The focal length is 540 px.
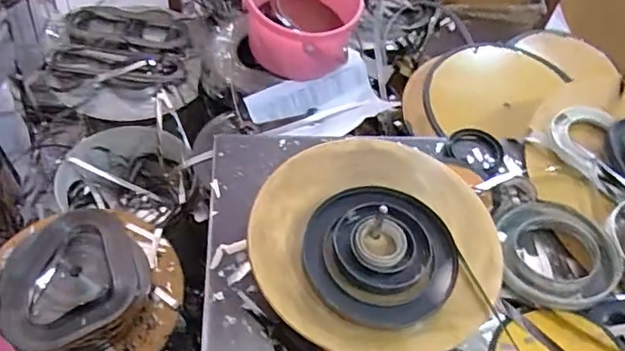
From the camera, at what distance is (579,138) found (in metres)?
0.82

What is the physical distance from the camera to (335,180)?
25.94 inches

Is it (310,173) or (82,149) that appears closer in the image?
(310,173)

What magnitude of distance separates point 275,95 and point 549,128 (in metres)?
0.48

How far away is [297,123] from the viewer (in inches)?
40.21

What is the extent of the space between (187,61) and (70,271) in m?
0.59

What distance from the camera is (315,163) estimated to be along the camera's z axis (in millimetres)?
668

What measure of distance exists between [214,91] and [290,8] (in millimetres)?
240

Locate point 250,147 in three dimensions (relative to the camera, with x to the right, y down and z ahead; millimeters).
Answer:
(-87, -38, 744)

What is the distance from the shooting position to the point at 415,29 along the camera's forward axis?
47.31 inches

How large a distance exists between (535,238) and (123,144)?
866mm

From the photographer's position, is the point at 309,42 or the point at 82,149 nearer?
the point at 309,42

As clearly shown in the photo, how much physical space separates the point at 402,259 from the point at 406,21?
749 mm

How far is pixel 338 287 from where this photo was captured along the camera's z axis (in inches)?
22.98

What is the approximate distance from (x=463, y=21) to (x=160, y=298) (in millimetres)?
932

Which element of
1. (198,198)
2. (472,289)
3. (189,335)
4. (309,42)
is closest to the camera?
(472,289)

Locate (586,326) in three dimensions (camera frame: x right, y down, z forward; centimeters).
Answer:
(31.2, 17.3, 61.2)

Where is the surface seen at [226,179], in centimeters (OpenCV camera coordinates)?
(-11.5, 0.6, 71.6)

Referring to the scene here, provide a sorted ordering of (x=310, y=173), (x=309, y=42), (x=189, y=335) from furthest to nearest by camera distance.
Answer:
(x=189, y=335), (x=309, y=42), (x=310, y=173)

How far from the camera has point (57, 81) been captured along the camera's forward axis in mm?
1185

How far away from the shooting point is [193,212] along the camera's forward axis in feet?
3.65

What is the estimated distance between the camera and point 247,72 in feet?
3.44
